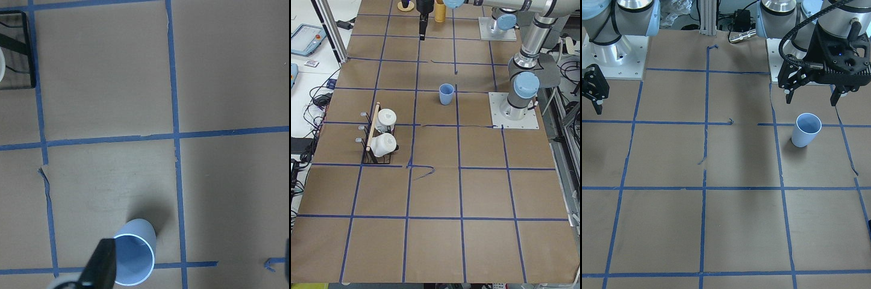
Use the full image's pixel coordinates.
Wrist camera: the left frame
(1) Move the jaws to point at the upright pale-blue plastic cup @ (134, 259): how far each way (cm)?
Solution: left: 8.5 centimetres / down: 17.2 centimetres
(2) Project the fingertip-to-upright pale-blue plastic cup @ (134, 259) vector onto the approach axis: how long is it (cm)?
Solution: about 30.3 centimetres
